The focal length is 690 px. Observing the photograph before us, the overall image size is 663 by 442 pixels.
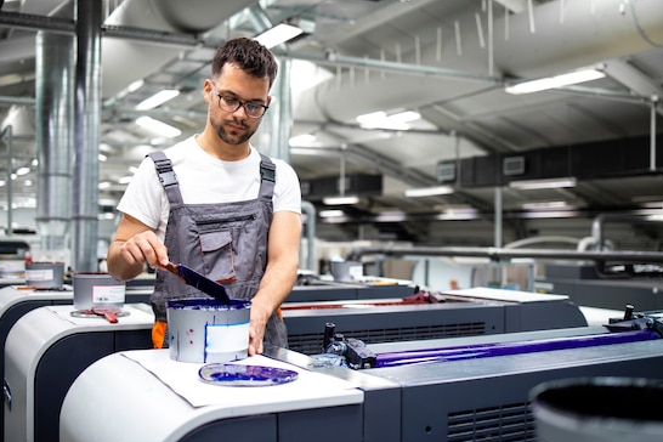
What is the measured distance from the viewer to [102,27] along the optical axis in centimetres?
450

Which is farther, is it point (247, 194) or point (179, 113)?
point (179, 113)

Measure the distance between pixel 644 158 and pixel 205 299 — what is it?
26.3 feet

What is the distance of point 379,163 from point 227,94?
1152cm

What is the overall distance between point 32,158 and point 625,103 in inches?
401

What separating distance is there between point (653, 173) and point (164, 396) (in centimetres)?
825

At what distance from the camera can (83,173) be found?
4356mm

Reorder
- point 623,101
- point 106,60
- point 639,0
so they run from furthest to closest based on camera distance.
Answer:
point 623,101, point 106,60, point 639,0

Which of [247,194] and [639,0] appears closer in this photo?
[247,194]

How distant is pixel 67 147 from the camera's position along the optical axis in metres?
5.93

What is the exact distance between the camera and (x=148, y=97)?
846 cm

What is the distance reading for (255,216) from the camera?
161 cm

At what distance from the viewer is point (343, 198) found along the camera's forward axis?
1353cm

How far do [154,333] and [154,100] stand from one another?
23.2 feet

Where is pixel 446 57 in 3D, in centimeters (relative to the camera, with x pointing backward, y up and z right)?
(-632, 150, 106)

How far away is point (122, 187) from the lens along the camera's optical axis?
15544 mm

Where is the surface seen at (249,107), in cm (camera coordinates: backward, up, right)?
(-154, 25, -18)

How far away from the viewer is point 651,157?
799 cm

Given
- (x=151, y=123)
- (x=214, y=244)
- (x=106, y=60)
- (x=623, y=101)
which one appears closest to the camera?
(x=214, y=244)

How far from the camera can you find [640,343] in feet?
4.97

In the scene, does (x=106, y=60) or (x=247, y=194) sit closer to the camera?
(x=247, y=194)

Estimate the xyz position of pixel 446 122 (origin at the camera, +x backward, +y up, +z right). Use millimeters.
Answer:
(-10575, 1524, 1768)

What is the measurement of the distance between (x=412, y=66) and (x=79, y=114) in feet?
9.76
